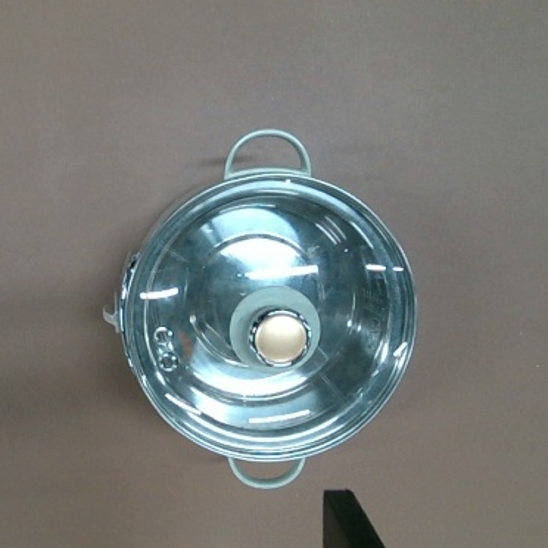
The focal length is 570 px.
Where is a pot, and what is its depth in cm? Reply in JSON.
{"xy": [264, 313], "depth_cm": 41.6}
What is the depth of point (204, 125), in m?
0.570
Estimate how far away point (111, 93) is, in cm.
56.5
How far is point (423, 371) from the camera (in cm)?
60.8
